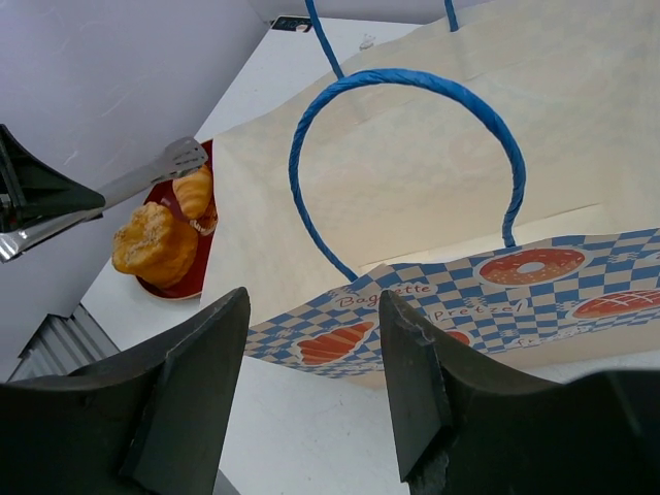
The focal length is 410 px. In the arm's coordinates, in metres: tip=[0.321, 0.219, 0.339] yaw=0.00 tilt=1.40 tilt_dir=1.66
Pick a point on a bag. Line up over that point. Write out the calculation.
Bag: at (406, 177)
Going straight down, the gripper lands at: (462, 406)
Error right in the image ≈ 0.005 m, after correcting for the viewing angle (in raw pixels, the point is left of the landing spot)
Error up in the image ≈ 0.164 m
Image right, in the arm's axes = (cos(yaw), sin(yaw)) = (cos(0.00), sin(0.00)) = (1.000, 0.000)
Image up, in the arm's axes = (-sin(yaw), cos(yaw)) = (0.000, 1.000)
Move = error right × image right + error up × image up = 0.005 × (1.000, 0.000) + 0.164 × (0.000, 1.000) = (0.005, 0.164) m
Target = tip + move = (0.321, 0.219) + (0.005, 0.164) = (0.326, 0.383) m
Length of the move = √(0.005² + 0.164²) = 0.164 m
Already lined up (within 0.02 m)? 0.164 ≥ 0.02, so no
